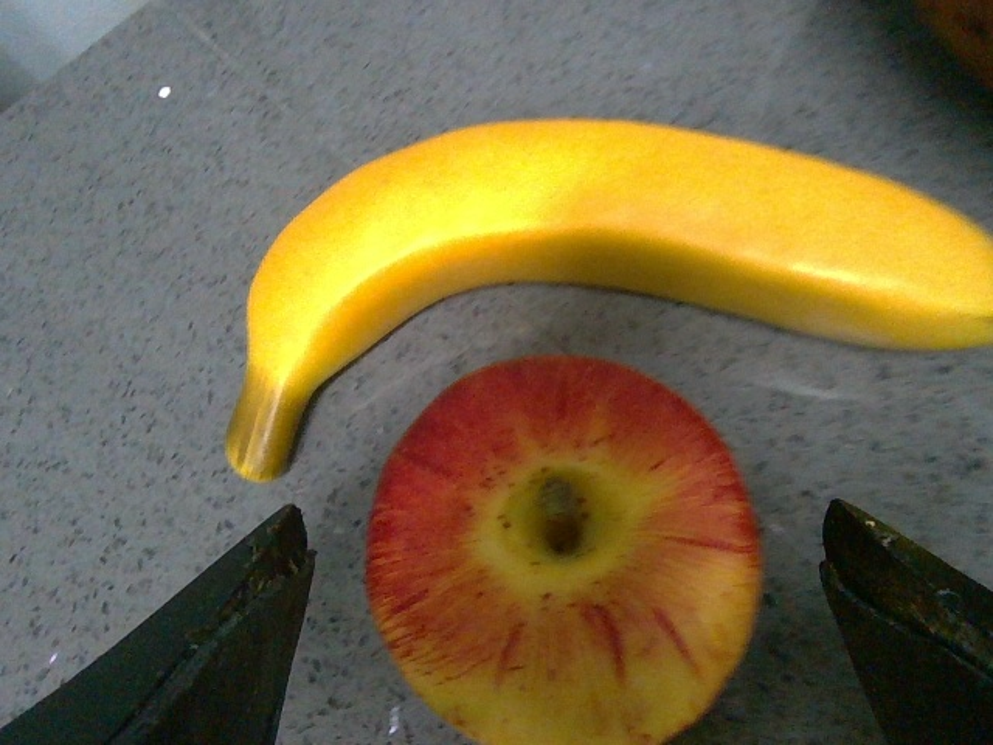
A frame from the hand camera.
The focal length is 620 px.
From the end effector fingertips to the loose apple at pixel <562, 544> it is 0.7 centimetres.
